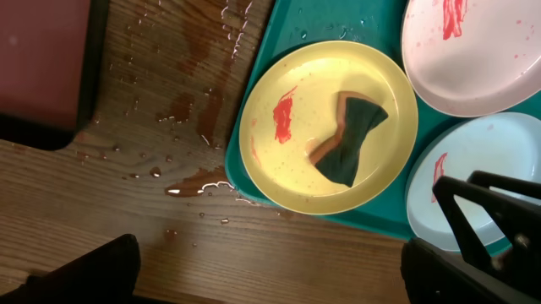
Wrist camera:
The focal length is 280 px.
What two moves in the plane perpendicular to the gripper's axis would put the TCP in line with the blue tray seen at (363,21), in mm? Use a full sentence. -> In the end effector's frame, pointing the fingers straight at the blue tray seen at (363,21) calls for a shift of 90 millimeters right and 70 millimeters up.
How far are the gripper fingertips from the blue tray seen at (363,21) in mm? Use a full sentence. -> The distance from the fingertips to the blue tray seen at (363,21) is 250 millimeters.
